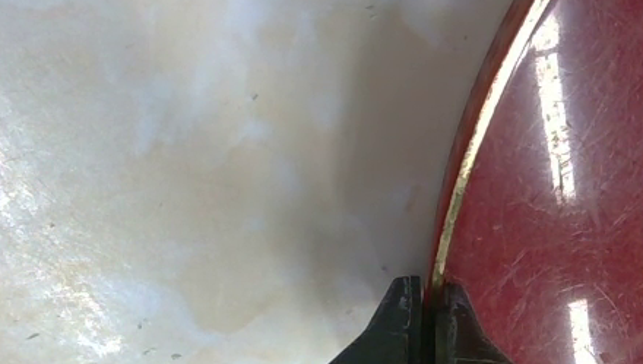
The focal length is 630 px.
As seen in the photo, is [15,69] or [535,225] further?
[535,225]

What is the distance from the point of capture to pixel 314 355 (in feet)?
0.512

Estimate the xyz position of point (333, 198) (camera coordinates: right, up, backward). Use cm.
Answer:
(0.3, -0.4, -14.0)

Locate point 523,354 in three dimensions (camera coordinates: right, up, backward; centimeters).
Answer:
(5.3, -4.5, -15.8)

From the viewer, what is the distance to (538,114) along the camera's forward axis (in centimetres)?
13.3

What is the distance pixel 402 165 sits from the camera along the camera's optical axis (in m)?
0.139

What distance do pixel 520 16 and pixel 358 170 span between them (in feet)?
0.152

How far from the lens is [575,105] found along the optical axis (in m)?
0.134

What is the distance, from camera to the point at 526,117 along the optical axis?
133mm

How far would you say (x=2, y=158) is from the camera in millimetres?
128

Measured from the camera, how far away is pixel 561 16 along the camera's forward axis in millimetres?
126

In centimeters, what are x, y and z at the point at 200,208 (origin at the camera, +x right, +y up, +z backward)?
(-2.4, -0.6, -13.7)

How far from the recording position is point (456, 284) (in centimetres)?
13.5

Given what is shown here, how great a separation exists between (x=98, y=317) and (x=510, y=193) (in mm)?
95

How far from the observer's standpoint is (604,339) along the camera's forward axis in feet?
0.526

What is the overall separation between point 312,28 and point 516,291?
0.260 ft

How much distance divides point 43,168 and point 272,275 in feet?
0.165

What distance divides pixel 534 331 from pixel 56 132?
11.7cm

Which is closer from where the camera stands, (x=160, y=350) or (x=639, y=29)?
(x=639, y=29)
